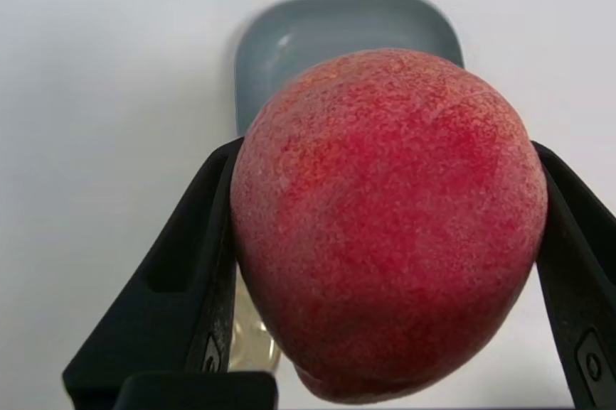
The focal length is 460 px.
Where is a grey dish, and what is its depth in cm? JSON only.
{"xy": [343, 29], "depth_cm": 28.8}
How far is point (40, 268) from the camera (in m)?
0.274
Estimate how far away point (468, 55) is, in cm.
29.6
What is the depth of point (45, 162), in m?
0.285
